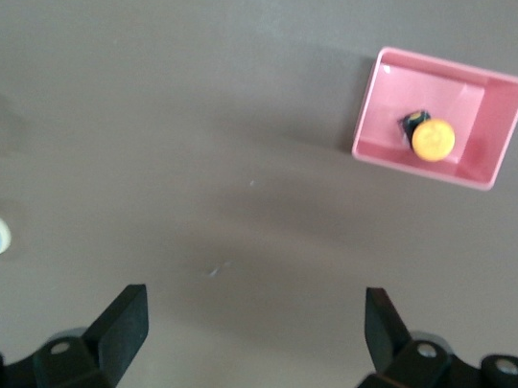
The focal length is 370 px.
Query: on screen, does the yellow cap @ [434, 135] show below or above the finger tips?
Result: above
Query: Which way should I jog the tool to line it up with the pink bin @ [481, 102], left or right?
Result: right
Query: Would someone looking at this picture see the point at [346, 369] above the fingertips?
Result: no
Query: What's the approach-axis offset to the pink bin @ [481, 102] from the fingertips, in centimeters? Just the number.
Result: 26.0
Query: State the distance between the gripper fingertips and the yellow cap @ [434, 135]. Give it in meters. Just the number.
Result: 0.252
